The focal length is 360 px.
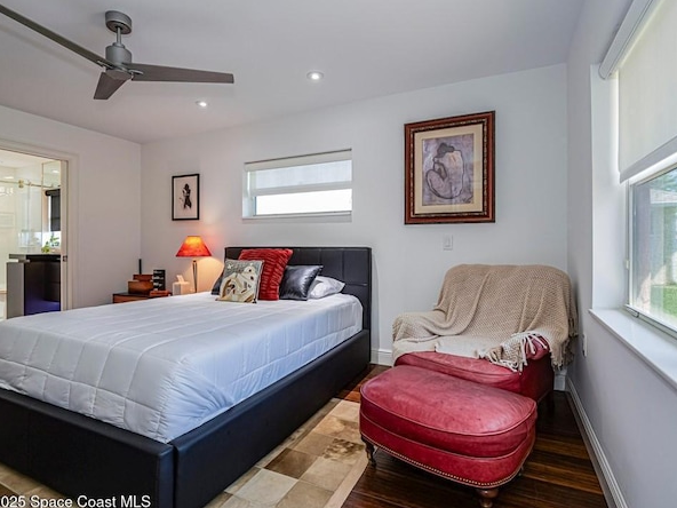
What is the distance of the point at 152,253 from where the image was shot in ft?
15.7

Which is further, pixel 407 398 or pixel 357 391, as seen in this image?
pixel 357 391

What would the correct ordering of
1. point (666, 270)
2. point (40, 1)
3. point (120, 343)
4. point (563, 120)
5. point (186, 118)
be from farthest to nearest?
1. point (186, 118)
2. point (563, 120)
3. point (40, 1)
4. point (120, 343)
5. point (666, 270)

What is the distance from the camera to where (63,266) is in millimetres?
4132

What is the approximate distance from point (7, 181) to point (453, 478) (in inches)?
298

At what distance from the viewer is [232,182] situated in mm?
4156

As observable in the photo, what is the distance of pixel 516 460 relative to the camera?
4.86 feet

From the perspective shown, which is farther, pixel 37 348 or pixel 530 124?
pixel 530 124

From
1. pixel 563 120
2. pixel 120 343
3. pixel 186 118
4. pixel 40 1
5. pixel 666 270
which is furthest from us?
pixel 186 118

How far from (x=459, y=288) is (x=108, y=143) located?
441 centimetres

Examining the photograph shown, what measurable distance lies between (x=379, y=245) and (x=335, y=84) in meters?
1.45

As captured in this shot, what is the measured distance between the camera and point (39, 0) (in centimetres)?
202

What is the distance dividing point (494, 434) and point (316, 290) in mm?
1923

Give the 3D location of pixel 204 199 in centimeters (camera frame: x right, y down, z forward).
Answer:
(-161, -65, 435)

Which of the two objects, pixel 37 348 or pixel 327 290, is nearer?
pixel 37 348

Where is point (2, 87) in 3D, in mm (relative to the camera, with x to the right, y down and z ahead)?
(-2838, -1408, 3089)

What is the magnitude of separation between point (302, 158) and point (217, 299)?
1.68m

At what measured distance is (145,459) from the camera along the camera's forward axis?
1.34 meters

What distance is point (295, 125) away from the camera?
3.76 metres

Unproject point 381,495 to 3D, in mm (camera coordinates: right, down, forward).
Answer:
(190, 1068, 1602)

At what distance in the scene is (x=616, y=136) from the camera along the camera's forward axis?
5.91 feet

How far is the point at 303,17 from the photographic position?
216 cm

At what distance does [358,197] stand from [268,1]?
1780 mm
